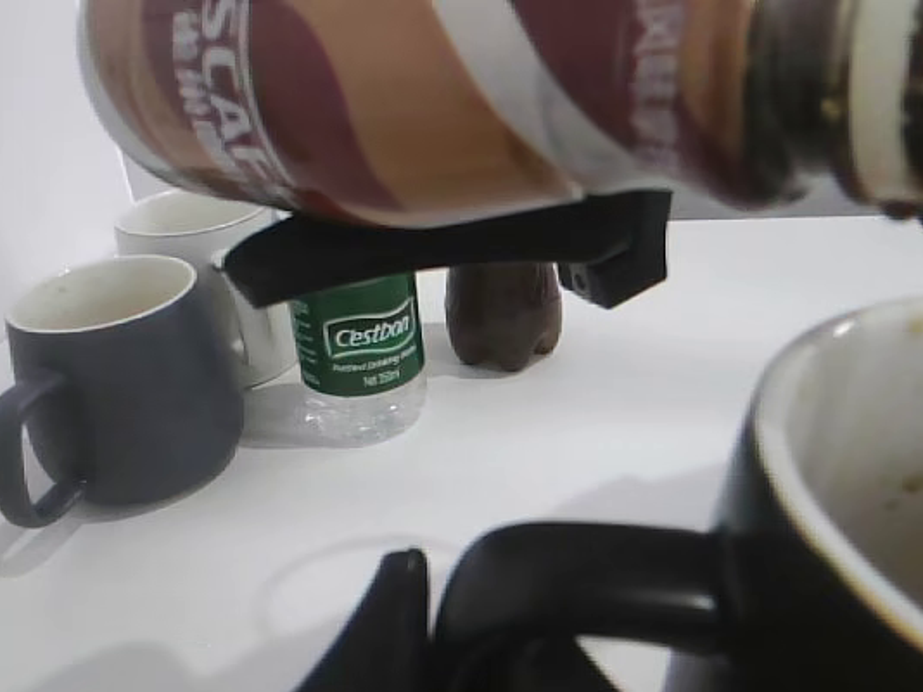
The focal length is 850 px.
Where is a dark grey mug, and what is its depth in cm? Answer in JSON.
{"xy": [127, 398], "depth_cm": 33.8}
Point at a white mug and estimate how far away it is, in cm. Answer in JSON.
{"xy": [177, 224], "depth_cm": 43.8}
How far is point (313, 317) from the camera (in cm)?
36.0
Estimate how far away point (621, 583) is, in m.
0.09
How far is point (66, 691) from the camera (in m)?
0.28
